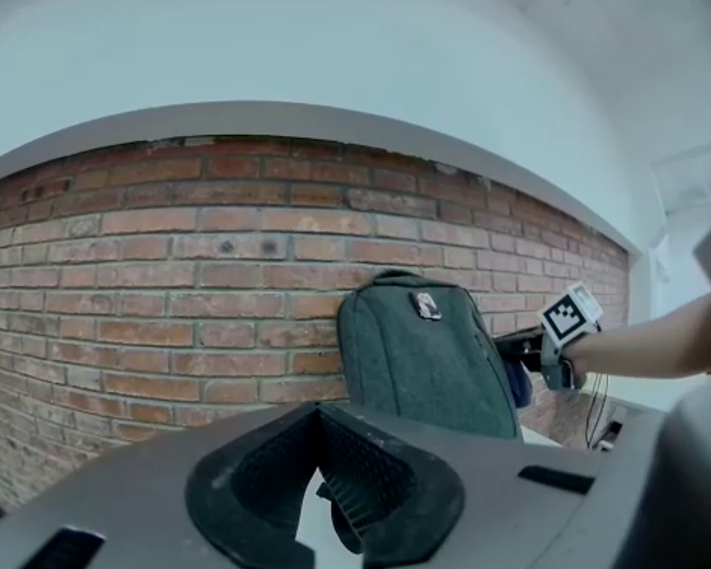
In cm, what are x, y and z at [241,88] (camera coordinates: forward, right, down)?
(27.8, -17.1, -33.0)

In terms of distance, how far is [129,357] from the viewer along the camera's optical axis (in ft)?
1.011

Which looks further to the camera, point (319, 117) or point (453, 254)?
point (453, 254)

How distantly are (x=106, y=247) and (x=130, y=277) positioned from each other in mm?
97

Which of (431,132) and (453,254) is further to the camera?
(453,254)

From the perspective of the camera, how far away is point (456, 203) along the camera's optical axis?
588 mm

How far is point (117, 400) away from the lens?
28.6 cm

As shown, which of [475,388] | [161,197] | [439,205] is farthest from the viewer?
[439,205]

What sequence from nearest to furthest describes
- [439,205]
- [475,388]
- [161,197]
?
[475,388] → [161,197] → [439,205]

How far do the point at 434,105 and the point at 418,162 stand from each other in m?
0.162

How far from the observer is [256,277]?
0.413 metres

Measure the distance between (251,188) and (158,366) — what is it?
16.50 inches

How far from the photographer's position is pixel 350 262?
0.481 m

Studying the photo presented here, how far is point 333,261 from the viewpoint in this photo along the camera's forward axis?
18.40 inches

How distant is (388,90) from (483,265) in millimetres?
485

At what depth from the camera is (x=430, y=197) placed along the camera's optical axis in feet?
1.836

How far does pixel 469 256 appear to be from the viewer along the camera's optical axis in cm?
59.4

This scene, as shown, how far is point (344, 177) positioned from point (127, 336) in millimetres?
578

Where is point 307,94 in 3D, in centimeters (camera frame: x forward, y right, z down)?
(31.6, -6.6, -32.2)

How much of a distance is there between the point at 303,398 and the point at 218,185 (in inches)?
18.94

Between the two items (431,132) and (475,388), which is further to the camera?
(431,132)

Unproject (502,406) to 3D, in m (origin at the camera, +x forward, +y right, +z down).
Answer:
(0.284, 0.217, 0.168)

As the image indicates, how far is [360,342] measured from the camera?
1.078 feet
